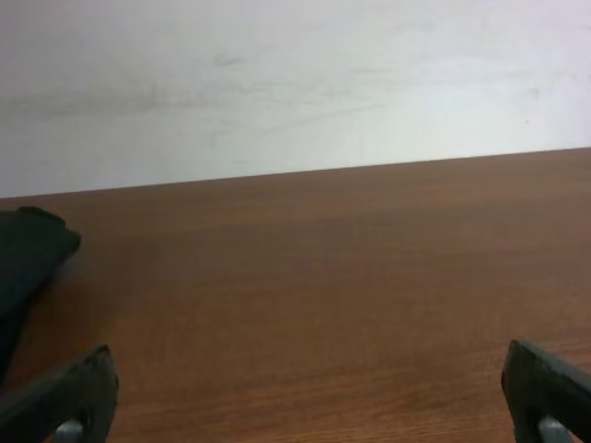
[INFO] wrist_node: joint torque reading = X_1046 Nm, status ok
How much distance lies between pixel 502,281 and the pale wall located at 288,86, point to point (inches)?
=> Around 14.8 inches
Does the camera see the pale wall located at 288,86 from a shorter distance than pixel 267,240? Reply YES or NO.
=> NO
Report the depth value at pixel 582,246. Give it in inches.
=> Around 16.0 inches
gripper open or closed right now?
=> open
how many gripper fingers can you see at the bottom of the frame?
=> There are two gripper fingers visible.
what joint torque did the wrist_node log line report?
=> X_1046 Nm
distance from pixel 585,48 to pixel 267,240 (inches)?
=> Around 21.3 inches
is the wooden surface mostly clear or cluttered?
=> mostly clear
